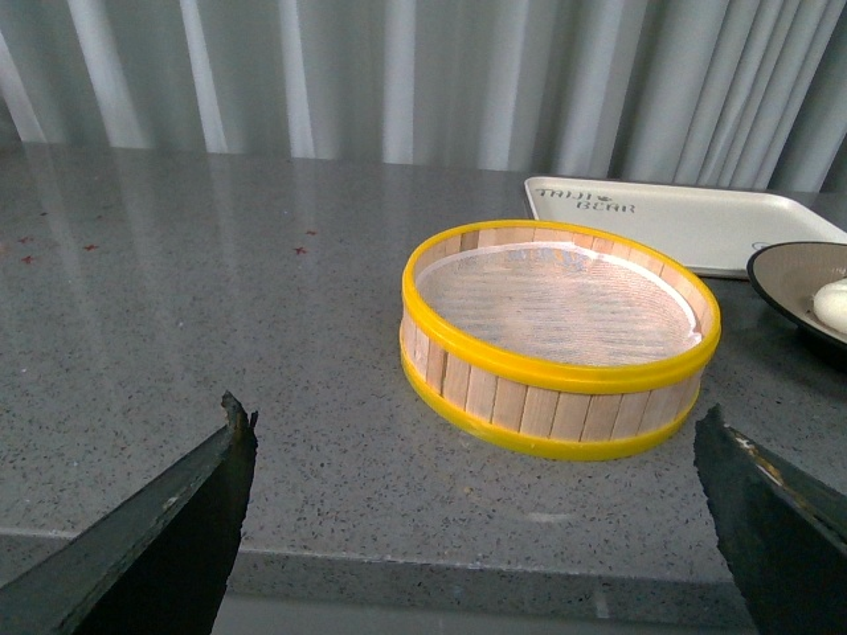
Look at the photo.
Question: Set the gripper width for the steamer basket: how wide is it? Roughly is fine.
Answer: Just about 18cm.

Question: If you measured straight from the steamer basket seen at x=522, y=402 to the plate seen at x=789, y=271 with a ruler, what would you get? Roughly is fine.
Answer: It's about 34cm.

